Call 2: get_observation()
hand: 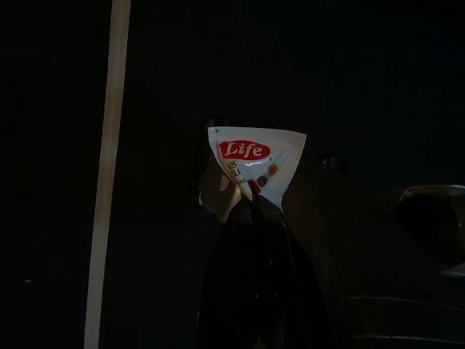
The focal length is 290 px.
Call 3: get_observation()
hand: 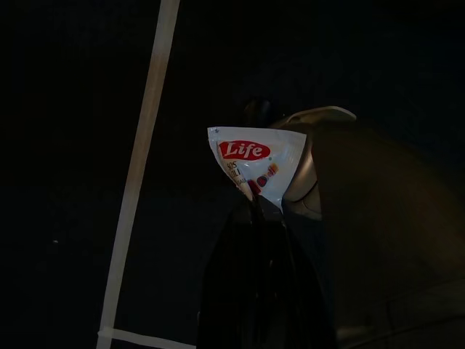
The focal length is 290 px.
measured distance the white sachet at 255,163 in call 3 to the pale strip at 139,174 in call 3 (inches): 23
